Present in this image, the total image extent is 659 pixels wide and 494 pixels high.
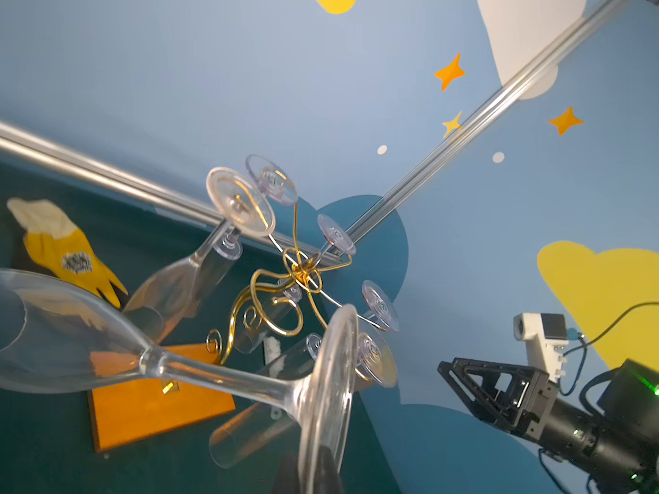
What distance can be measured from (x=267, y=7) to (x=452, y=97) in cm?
47.8

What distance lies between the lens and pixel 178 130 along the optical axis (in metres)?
0.58

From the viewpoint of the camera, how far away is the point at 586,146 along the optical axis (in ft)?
2.46

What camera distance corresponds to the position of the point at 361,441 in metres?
0.74

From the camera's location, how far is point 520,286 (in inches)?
29.64

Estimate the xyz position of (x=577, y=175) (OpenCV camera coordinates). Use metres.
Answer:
(0.514, -0.134, 0.745)

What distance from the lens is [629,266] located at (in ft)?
2.16

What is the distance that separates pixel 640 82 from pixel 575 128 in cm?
11.2

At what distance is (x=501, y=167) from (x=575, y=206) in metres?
0.17

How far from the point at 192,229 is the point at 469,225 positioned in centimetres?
67.9

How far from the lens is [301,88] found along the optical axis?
0.63 m

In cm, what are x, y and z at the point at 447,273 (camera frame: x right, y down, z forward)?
(29.8, 7.2, 85.2)

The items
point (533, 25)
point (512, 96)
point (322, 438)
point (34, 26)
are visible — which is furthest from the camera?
point (512, 96)

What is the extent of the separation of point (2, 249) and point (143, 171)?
256mm

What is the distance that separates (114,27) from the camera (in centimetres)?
44.5

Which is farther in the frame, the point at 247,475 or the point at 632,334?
the point at 632,334

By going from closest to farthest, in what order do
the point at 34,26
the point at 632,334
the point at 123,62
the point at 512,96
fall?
1. the point at 34,26
2. the point at 123,62
3. the point at 632,334
4. the point at 512,96

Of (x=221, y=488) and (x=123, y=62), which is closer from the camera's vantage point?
(x=221, y=488)

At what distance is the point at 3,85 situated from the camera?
1.415ft

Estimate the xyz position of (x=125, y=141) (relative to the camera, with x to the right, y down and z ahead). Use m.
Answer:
(-0.359, -0.170, 0.553)

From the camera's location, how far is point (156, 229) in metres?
0.65

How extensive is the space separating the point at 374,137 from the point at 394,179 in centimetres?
18.3

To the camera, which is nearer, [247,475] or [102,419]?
[102,419]
